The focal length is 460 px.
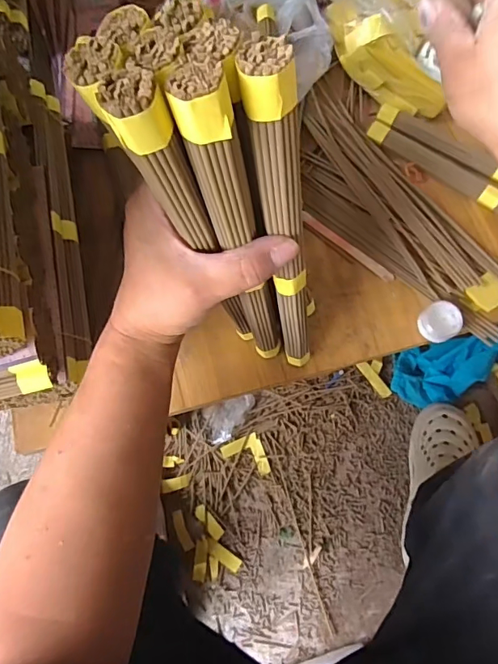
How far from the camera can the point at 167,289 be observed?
262mm

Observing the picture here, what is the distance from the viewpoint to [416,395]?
0.856 m

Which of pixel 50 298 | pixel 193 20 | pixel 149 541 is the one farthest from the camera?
pixel 50 298

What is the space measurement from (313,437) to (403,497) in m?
0.185

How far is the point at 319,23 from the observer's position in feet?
1.688

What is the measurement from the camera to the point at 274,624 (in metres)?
0.753

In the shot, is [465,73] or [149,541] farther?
[149,541]

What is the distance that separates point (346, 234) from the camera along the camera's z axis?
487mm

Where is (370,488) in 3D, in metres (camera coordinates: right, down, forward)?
(0.214, 0.274, 0.816)

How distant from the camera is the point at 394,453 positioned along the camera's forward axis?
83.7cm

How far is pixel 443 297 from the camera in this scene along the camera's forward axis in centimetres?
46.3

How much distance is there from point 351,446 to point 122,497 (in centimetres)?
61.6

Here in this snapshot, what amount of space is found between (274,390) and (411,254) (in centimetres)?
45.3

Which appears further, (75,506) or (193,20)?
(75,506)

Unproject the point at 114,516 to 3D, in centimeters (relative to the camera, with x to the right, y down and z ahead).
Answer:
(-8.1, 11.1, 28.7)

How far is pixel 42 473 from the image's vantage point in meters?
0.292

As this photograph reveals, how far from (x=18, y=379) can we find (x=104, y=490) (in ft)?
0.338

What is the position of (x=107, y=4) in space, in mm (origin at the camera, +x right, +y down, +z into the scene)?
(-180, -419, 573)

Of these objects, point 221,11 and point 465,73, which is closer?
point 465,73

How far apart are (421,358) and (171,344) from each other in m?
0.669

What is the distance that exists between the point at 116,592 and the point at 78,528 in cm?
4.5

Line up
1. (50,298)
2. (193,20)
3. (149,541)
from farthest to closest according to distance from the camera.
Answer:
(50,298) > (149,541) > (193,20)

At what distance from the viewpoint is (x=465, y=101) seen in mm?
279
